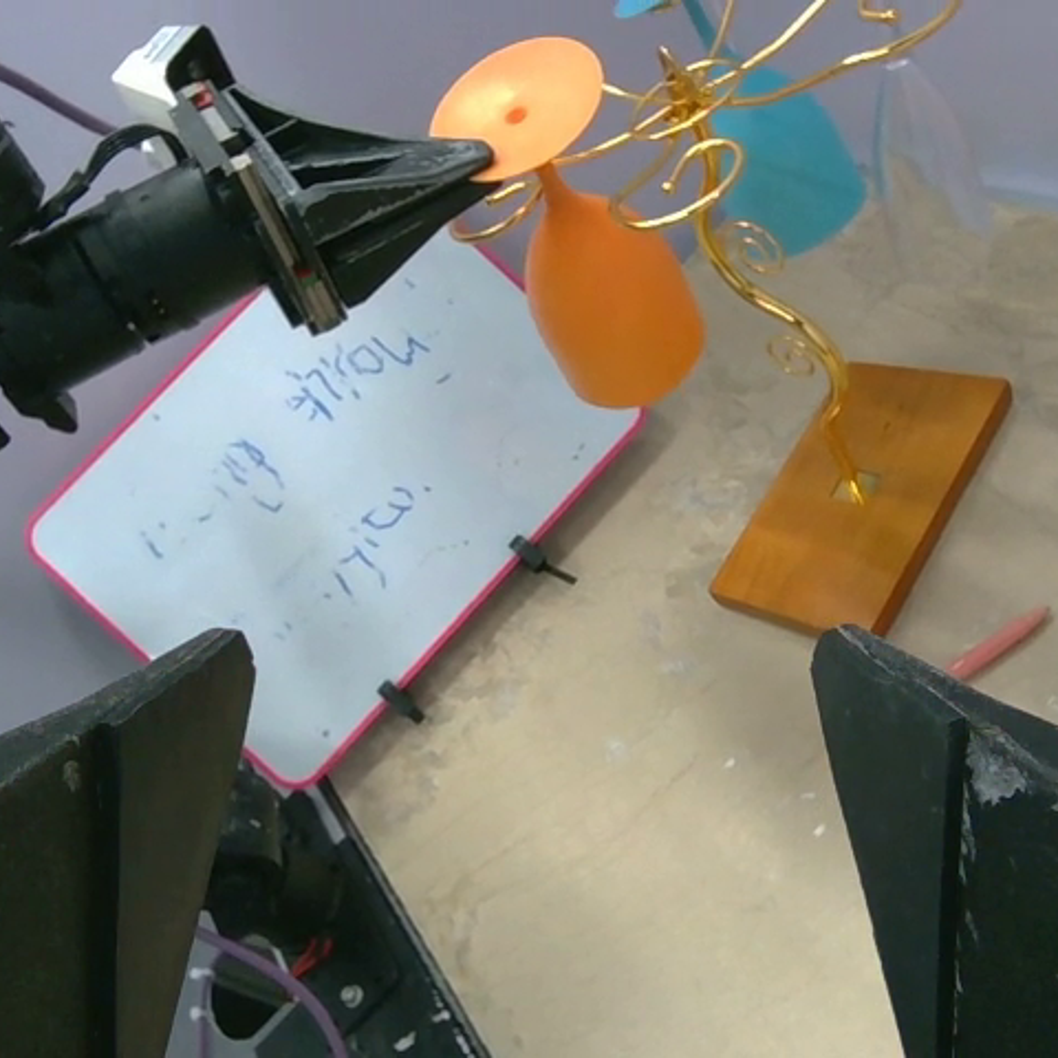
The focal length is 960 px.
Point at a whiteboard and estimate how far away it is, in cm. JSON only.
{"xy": [316, 497], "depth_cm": 74.4}
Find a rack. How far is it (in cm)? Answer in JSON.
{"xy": [867, 497], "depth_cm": 63.1}
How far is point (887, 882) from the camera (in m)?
0.120
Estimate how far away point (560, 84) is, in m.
0.376
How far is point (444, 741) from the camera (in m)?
0.726
